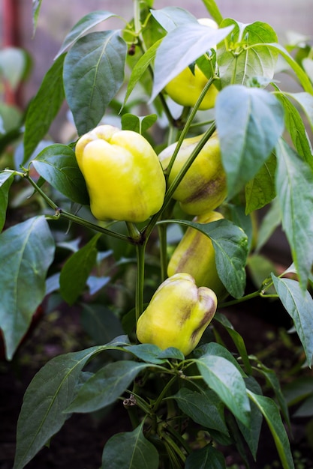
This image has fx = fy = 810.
Operator: the ripening bell pepper near (120, 174) how wide
Robot: 0.070 meters.
Operator: I'm wondering whether the green leaf near (247, 131) is less wide than 0.028 meters.
Robot: Nope.
Operator: Quick check: width of the plant stem near (139, 279)?
Robot: 0.007 meters.
Operator: Determine the distance from the plant stem near (139, 279) to the green leaf near (247, 131).
Robot: 0.239 meters.
